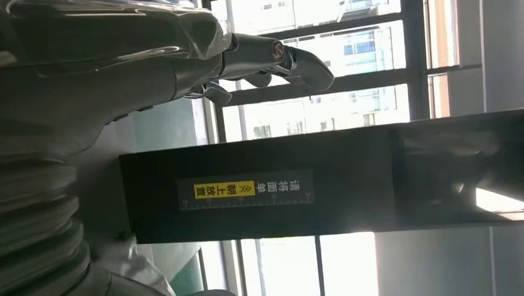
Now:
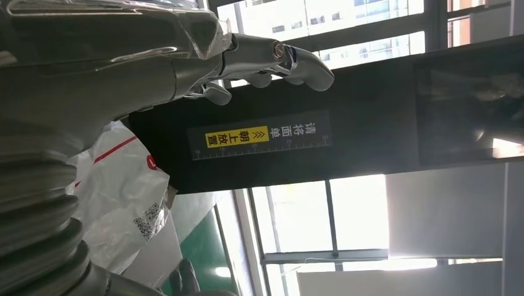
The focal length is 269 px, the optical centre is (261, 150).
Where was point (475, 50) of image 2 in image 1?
[442, 123]
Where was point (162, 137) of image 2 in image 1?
[152, 185]
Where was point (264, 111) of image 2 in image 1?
[252, 166]
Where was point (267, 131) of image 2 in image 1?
[254, 185]
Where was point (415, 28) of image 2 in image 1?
[399, 80]
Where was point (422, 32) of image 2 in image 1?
[406, 85]
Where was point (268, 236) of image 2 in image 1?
[253, 282]
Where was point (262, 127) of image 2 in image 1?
[249, 182]
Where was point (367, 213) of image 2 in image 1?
[356, 258]
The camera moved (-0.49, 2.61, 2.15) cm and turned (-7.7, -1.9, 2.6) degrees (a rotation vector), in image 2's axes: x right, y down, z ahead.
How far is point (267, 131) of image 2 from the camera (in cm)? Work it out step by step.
Match in image 1: (254, 185)
Lens distortion: small
Without the rotation = (254, 185) rotated by (7.7, 1.9, -2.6) degrees = (264, 149)
Parallax in y = 149 - 131 = 18 px
Pixels from centre = 149 - 150 = -1 px
Depth = (focal length * move down - pixels from centre * move ahead) / parallax = (269 * 2.61 - (-1) * 2.15) / 18 = (702.09 - (-2.15)) / 18 = 704.24 / 18 = 39.1 cm
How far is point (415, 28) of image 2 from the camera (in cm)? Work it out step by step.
Match in image 1: (399, 80)
Lens distortion: small
Without the rotation = (399, 80) rotated by (7.7, 1.9, -2.6) degrees = (413, 31)
Parallax in y = 31 - 28 = 3 px, too small to triangulate
Depth by eye: about 189.1 cm
